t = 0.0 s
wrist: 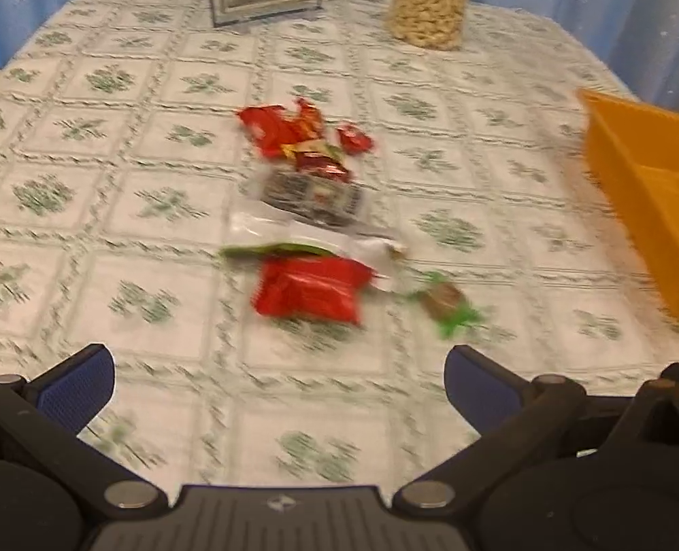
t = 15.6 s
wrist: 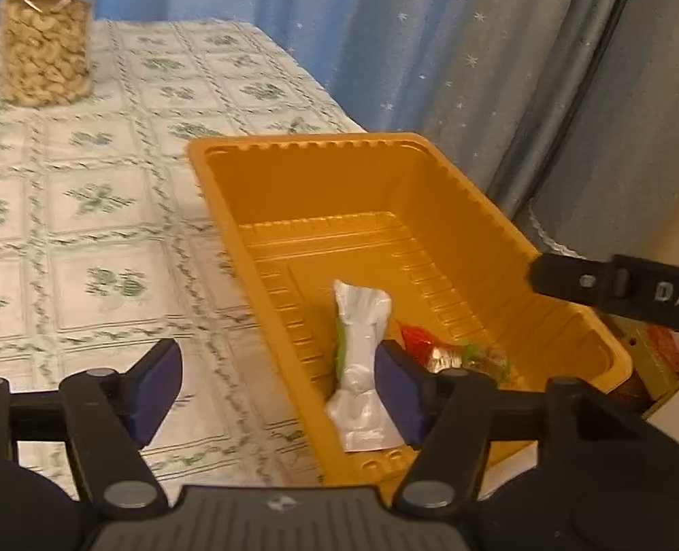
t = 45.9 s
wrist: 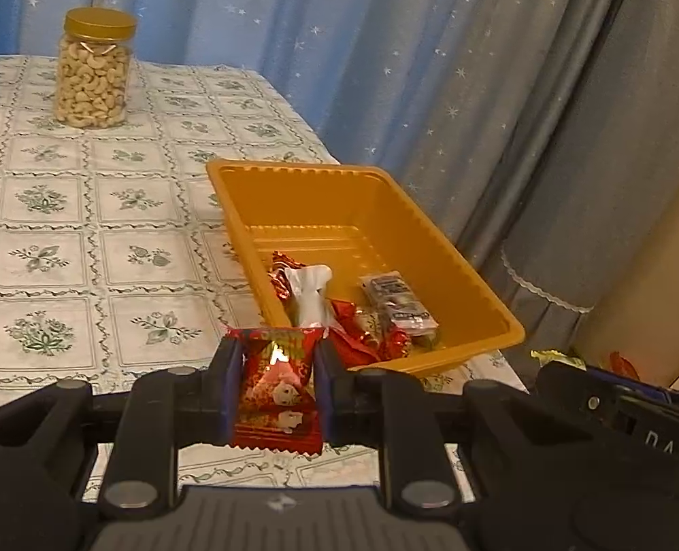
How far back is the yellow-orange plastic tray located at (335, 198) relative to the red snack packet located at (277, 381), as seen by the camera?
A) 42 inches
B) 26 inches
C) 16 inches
C)
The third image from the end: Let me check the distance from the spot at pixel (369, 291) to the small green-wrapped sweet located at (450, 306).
2 inches
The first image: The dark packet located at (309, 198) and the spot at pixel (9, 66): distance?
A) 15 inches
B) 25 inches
A)
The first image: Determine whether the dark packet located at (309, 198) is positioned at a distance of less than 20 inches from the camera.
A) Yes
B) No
A)
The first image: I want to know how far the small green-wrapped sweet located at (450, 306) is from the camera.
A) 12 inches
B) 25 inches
A)
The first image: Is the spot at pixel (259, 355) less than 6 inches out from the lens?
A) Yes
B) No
B)
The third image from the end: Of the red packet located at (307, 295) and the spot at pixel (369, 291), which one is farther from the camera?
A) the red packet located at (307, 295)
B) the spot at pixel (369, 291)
B)
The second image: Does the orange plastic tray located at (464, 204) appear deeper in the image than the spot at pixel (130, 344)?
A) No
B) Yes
B)
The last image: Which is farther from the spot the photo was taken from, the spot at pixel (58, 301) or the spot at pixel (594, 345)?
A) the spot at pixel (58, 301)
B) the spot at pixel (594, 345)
B)
